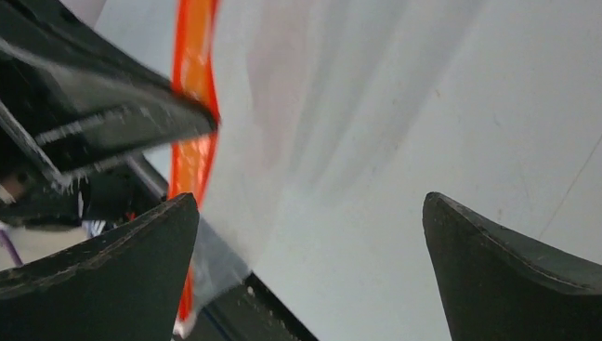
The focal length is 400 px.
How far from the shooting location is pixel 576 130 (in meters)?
0.272

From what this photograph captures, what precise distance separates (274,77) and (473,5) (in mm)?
205

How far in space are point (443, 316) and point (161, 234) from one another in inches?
10.37

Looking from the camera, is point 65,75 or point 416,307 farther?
point 416,307

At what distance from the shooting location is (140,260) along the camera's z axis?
0.334 feet

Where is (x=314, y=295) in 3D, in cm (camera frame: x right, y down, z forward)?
(1.3, 11.5, 37.6)

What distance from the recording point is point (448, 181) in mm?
317

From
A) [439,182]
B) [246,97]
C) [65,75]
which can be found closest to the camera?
[65,75]

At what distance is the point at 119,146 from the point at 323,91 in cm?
23.2

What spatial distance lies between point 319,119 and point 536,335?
0.328 meters

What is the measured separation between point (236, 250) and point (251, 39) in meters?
0.236

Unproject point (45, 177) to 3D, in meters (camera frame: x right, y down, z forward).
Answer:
(-0.127, 0.004, 0.200)

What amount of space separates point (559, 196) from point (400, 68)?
16.1 centimetres

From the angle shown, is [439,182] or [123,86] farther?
[439,182]

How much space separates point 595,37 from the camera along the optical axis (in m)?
0.271

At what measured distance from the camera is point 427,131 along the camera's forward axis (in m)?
0.331

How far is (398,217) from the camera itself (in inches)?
13.28

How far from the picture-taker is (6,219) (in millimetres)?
401

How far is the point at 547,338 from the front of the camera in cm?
7.1

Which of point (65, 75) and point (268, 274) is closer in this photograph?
point (65, 75)

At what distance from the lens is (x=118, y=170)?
1.742 ft

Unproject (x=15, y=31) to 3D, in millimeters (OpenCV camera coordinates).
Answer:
(-116, -57, 162)

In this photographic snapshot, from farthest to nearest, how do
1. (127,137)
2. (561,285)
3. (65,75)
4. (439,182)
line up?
(439,182), (127,137), (65,75), (561,285)
